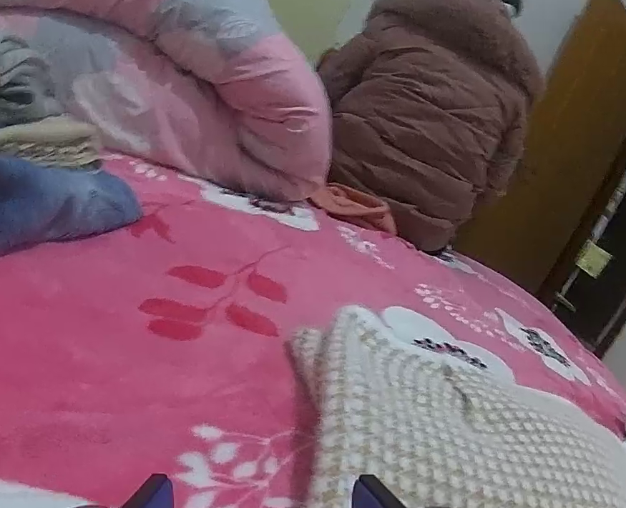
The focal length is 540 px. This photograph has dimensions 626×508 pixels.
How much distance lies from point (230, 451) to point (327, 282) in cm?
36.3

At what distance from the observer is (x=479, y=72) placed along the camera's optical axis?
1106mm

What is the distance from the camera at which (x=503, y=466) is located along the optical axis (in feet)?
1.000

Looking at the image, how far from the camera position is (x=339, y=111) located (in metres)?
1.171

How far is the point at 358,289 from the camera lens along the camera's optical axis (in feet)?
2.103

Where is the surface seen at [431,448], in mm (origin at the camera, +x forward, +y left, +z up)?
(292, -71, -111)

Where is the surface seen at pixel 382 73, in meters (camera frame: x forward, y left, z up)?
(1.121, -0.155, 0.400)

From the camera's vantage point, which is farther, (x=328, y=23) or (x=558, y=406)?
(x=328, y=23)

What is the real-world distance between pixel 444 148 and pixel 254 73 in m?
0.514

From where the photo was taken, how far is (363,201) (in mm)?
1070

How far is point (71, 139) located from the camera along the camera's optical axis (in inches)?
18.32

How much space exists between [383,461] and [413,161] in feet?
3.022

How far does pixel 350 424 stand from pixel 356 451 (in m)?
0.020

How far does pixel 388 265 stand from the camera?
834 mm

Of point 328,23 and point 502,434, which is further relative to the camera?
point 328,23

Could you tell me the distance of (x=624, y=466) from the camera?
0.410m

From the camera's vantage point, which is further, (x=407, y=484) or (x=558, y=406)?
(x=558, y=406)
